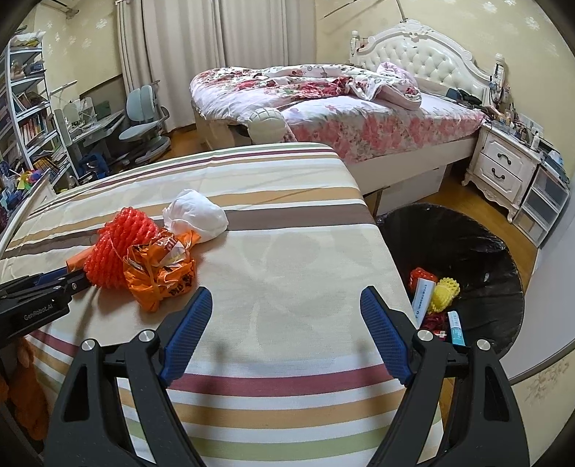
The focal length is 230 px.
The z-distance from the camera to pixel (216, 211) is 178 mm.
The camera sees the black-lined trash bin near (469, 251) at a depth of 301 mm.
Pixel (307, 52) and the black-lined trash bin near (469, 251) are 3261 mm apart.
